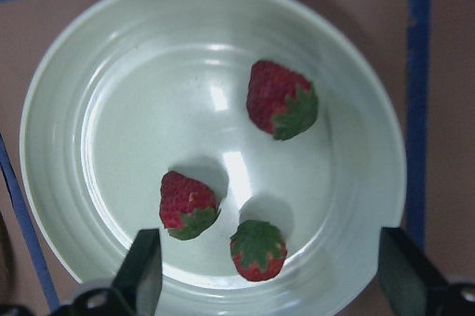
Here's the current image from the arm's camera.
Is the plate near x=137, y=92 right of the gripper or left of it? Left, as far as I can tell.
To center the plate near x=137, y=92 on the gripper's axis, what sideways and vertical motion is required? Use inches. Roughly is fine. You'd move 3in to the left and 2in up.
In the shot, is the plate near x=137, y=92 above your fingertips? Yes.
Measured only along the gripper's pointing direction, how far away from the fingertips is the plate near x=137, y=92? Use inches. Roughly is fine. 4in ahead.
